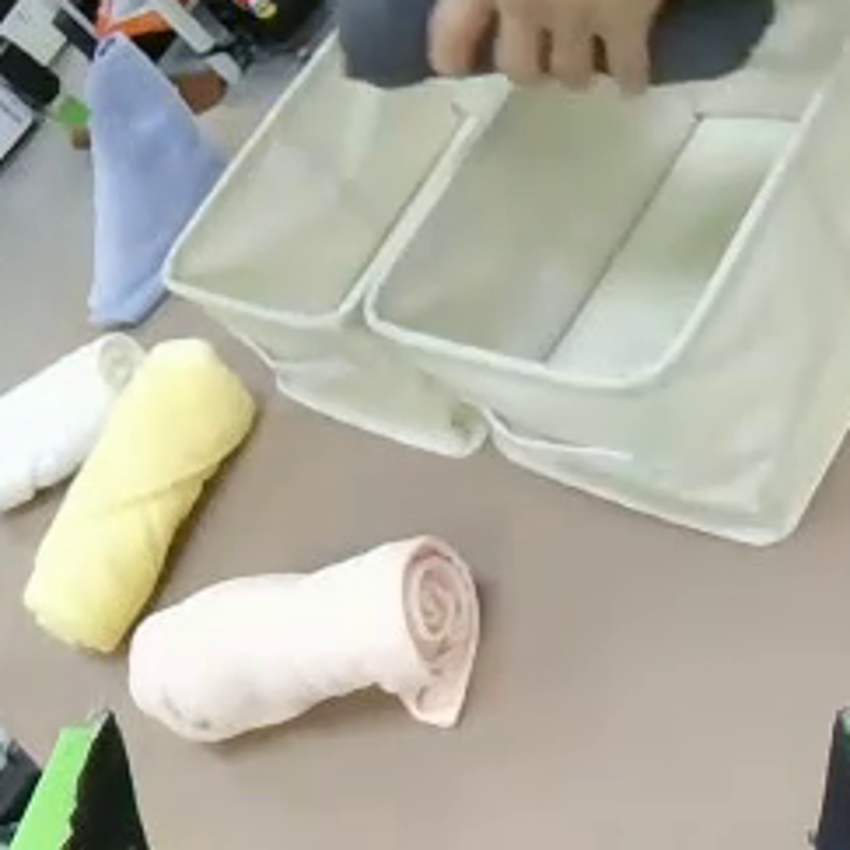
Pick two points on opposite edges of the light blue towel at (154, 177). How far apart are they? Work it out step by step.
Real size ≈ 21.0 cm
Edge pixels: (151, 63), (159, 301)
Apparent size = √((159 − 151)² + (301 − 63)²) = 238 px
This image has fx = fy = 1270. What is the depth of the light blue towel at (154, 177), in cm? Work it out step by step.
Depth = focal length × real size ÷ apparent size = 1270 × 21.0 ÷ 238 = 112.1 cm
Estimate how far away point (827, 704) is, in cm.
55.3
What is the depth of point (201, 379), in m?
0.889
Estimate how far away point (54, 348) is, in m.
3.162
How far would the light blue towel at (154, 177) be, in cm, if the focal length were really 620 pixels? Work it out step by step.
Depth = focal length × real size ÷ apparent size = 620 × 21.0 ÷ 238 = 54.7 cm
